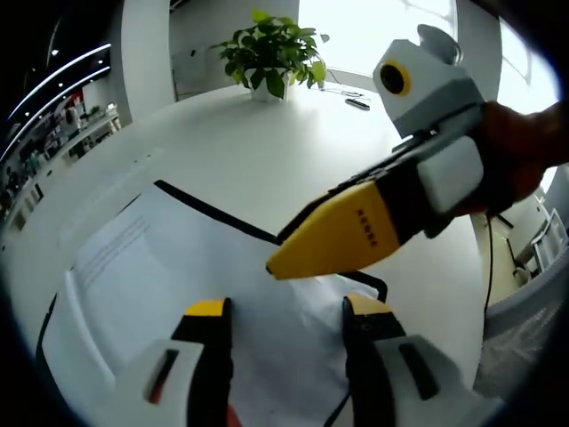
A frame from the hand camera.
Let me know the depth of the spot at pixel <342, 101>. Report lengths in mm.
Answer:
652 millimeters
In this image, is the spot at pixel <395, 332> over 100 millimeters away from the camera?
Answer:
no
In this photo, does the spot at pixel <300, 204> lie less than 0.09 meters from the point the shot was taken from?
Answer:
no
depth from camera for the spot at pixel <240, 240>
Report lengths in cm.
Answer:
15.6 centimeters
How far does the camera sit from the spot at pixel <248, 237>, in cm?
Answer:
15.9 centimeters
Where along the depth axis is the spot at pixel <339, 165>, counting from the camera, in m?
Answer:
0.267 meters
